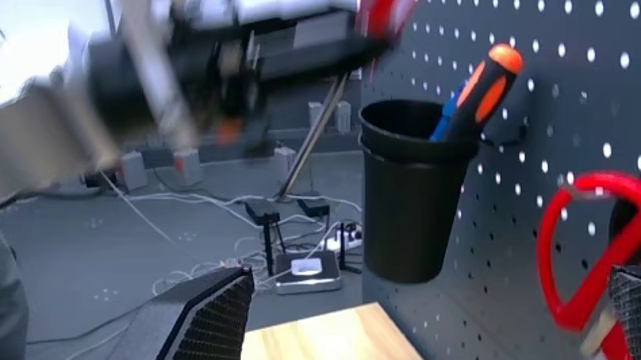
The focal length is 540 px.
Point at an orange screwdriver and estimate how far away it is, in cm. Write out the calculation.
Pixel: (487, 77)
Edges: (454, 140), (512, 47)
Size in the image = √((512 − 454)² + (140 − 47)²) = 110 px
True size ≈ 6.5 cm
Depth = focal length × true size ÷ size in the image = 540 × 6.5 ÷ 110 = 31.9 cm
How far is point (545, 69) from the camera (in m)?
0.315
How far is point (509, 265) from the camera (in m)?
0.394
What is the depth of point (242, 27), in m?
0.243
